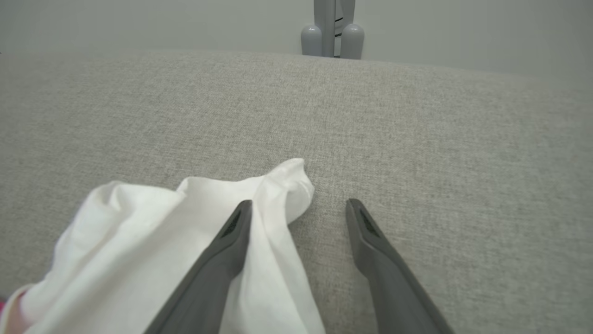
depth excess of the spot at (190, 80) over the spot at (207, 159): 4.5 centimetres
the spot at (473, 312) depth from viewpoint: 8.2 centimetres
the spot at (49, 122) distance from viewpoint: 17.3 centimetres
